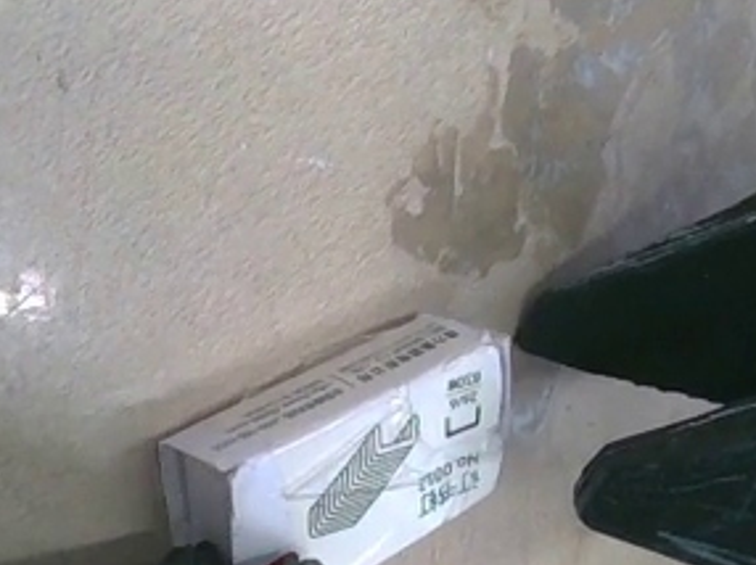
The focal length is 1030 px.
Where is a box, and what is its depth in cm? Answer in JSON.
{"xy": [352, 458], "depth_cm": 14.8}
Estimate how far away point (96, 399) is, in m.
0.136
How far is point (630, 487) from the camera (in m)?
0.153
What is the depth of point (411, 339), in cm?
16.4
